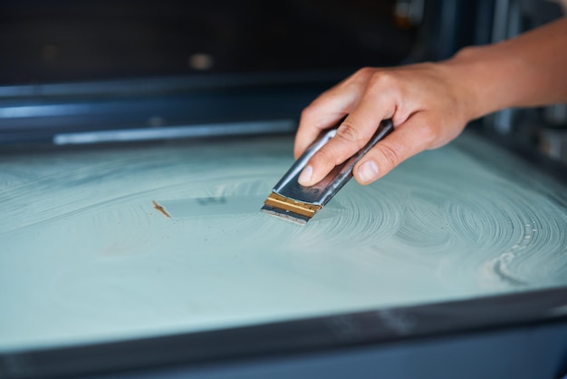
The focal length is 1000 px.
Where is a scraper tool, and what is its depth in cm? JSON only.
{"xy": [319, 192], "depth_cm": 70.7}
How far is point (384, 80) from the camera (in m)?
0.734
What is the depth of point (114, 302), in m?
0.607
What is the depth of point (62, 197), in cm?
74.7
